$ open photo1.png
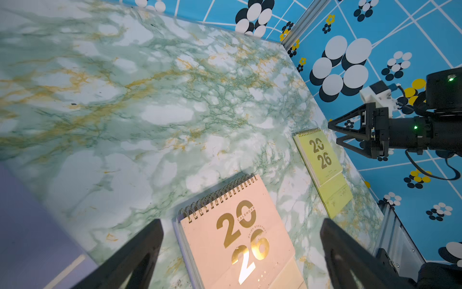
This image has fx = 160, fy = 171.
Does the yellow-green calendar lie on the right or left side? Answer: right
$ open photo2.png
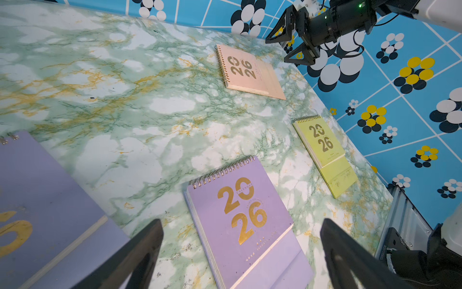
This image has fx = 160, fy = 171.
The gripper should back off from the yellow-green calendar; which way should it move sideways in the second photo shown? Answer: left
